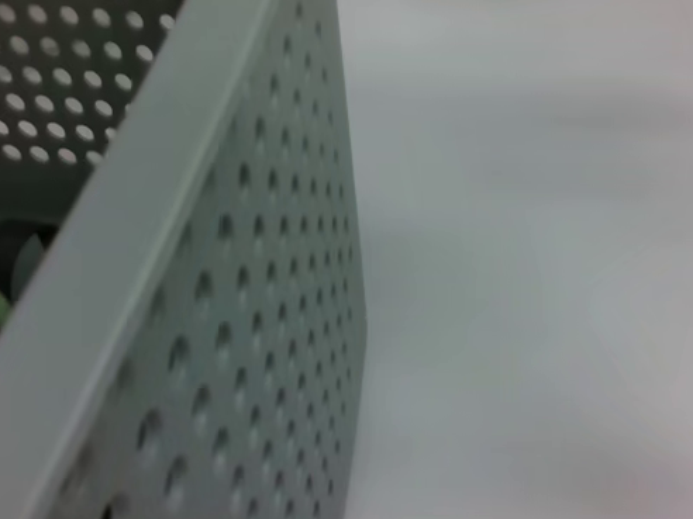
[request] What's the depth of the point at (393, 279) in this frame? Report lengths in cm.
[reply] 26.8 cm
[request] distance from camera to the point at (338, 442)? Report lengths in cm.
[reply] 19.4 cm
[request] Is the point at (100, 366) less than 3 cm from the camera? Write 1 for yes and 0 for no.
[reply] 0
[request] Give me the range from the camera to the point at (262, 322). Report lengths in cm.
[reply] 12.9 cm
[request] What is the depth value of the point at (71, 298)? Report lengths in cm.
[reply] 6.9 cm
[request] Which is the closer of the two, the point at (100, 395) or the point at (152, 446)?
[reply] the point at (100, 395)
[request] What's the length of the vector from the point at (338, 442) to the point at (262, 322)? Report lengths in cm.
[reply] 7.3 cm
